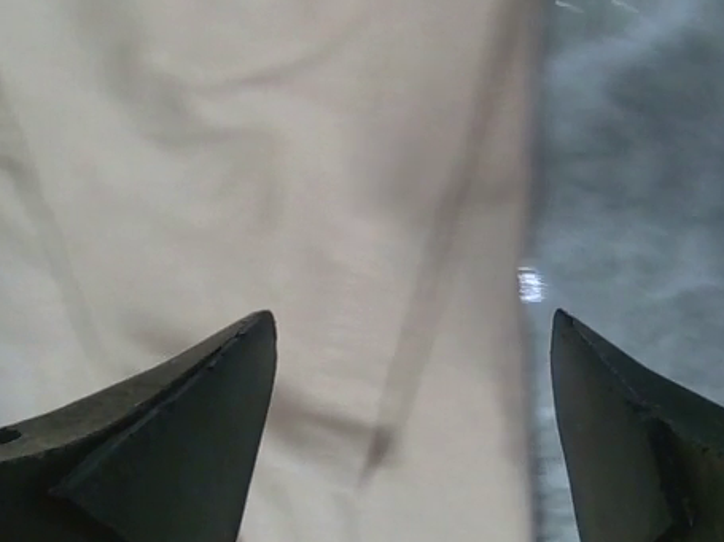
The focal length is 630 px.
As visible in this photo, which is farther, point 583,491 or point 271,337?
point 271,337

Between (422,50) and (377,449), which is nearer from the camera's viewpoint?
(422,50)

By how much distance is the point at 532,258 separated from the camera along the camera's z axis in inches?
7.22

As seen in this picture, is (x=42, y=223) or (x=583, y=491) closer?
(x=583, y=491)

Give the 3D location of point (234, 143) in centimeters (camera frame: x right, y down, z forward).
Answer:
(-4.1, -4.1, 20.6)

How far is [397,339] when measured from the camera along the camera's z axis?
8.36 inches

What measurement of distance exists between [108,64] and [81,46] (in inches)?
0.43

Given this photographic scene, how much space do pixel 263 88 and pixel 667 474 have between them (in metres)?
0.16

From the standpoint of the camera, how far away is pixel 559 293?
0.606 ft

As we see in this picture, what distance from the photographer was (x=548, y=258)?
181 mm

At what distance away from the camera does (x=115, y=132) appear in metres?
0.22

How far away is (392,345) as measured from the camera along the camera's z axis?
0.703 ft

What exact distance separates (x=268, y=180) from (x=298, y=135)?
1.9 centimetres

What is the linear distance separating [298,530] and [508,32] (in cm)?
21.2

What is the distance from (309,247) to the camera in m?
0.21

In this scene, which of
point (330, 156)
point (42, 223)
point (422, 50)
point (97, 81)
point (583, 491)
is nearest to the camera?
point (583, 491)

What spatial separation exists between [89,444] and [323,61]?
13.5cm

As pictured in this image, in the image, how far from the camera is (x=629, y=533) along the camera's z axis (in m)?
0.09

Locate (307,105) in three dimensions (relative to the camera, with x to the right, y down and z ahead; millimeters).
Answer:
(-16, -50, 191)

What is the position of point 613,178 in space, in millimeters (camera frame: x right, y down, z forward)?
(69, -25, 166)

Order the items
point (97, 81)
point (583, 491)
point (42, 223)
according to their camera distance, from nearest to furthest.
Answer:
point (583, 491)
point (97, 81)
point (42, 223)

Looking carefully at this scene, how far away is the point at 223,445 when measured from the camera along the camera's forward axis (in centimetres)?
11.7

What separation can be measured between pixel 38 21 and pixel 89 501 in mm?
193
